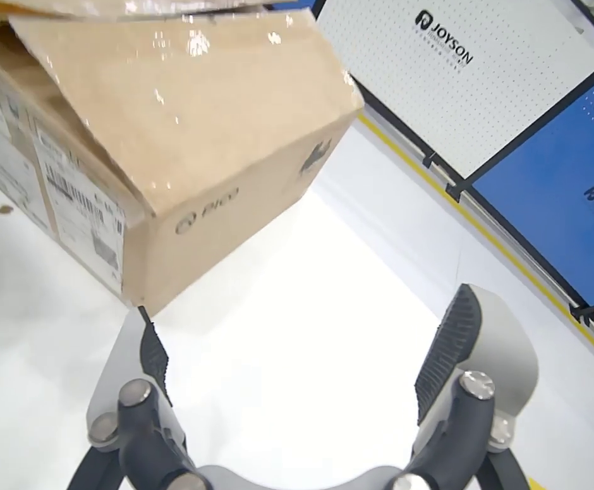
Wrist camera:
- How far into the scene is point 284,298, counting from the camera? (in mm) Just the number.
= 380
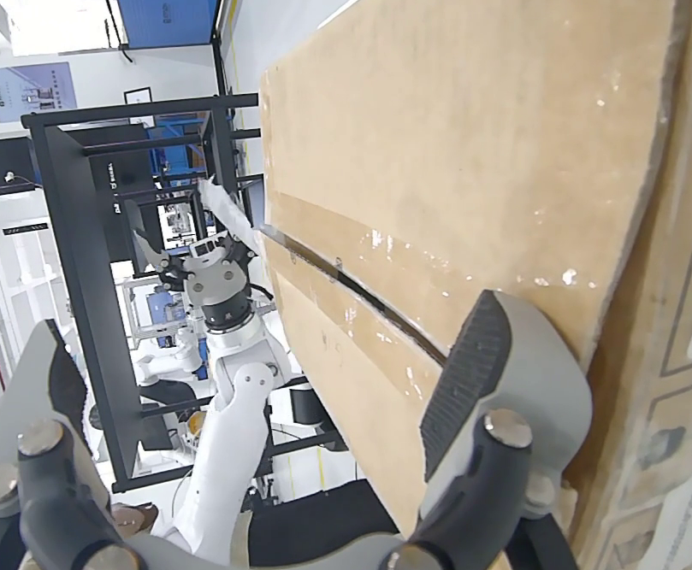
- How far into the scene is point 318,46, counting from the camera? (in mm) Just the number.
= 195
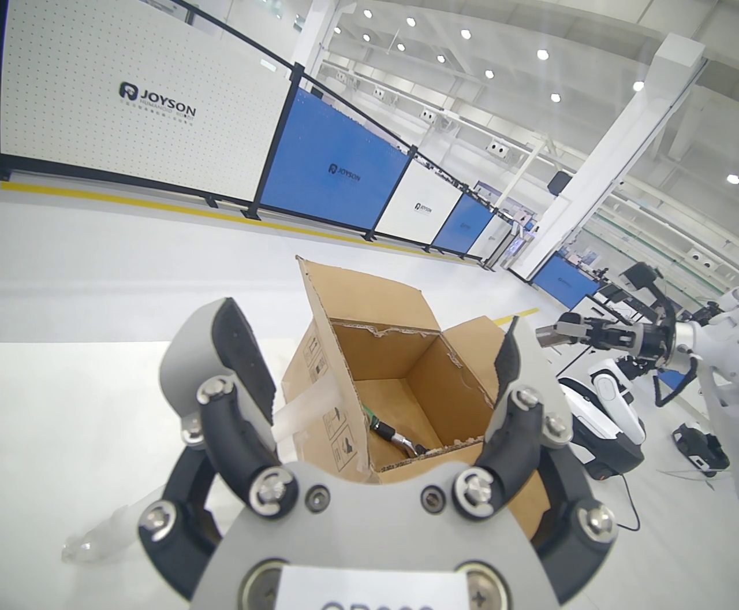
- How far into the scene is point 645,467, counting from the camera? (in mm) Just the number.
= 2256
